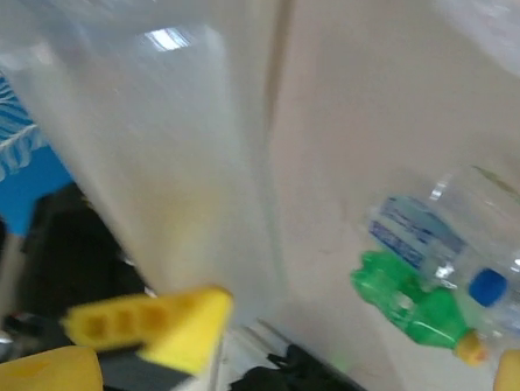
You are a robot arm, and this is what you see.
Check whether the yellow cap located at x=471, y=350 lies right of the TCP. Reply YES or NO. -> YES.
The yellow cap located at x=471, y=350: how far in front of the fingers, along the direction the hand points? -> 24.2 cm.
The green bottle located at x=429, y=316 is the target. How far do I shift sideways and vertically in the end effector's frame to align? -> Right 12.9 cm, down 22.1 cm.
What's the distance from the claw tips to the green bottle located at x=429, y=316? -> 37.7 cm.
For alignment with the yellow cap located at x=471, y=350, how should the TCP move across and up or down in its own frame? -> Right 15.9 cm, down 23.0 cm.
